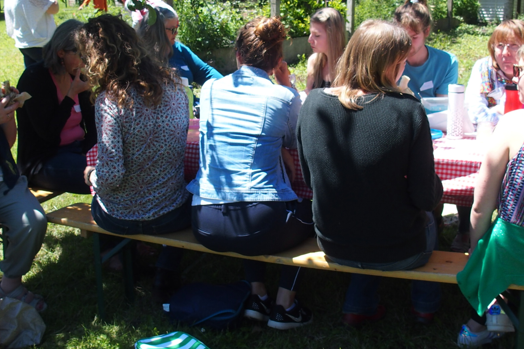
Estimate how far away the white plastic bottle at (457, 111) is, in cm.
272.7
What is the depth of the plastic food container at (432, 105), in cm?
313.1
